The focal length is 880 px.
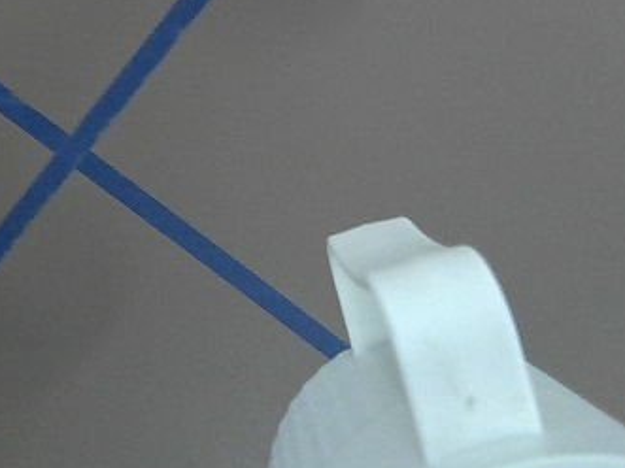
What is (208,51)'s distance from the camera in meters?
0.35

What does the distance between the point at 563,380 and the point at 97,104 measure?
0.24 m

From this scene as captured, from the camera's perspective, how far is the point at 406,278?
0.16 m

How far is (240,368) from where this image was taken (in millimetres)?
388

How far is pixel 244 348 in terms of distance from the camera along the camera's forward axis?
0.39 meters

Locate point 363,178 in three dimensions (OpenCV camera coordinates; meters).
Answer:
(0.021, -0.024, 0.372)

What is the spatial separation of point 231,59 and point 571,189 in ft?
0.51

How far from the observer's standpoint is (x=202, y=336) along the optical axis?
0.38 m

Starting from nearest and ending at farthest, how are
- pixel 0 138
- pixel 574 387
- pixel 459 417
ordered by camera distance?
pixel 459 417 < pixel 0 138 < pixel 574 387

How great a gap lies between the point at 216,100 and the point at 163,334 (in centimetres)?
10.4

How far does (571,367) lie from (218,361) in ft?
0.51

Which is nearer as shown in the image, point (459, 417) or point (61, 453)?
point (459, 417)

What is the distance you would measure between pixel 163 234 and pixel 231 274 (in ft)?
0.11

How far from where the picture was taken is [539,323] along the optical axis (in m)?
0.40

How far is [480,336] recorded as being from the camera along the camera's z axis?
0.16 metres

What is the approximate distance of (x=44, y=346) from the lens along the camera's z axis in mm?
374

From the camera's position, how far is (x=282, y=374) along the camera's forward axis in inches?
15.42

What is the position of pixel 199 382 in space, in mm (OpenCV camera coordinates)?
(-50, 65, 388)

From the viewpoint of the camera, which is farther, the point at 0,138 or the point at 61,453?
the point at 61,453

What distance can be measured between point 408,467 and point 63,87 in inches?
9.51

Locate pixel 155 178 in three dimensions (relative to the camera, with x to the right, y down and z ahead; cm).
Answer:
(-6.5, -2.3, 36.0)

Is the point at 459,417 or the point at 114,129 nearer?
the point at 459,417

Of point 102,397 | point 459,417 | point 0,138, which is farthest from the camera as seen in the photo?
point 102,397
